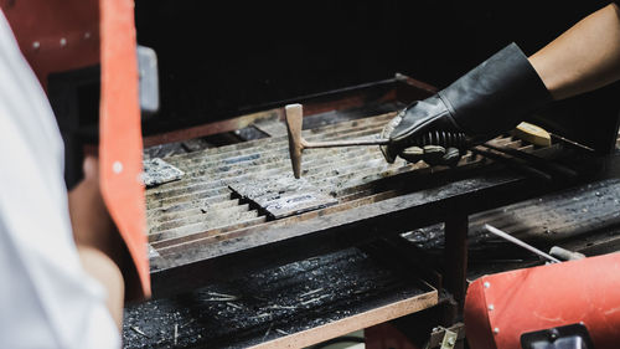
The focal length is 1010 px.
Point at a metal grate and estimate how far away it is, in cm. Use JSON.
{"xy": [265, 169], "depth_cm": 173.1}
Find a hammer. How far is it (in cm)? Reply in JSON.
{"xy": [304, 144], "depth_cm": 161.5}
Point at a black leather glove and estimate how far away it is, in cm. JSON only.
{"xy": [468, 111], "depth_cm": 160.6}
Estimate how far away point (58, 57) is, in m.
1.084
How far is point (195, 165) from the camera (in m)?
1.771
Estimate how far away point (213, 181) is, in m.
1.687
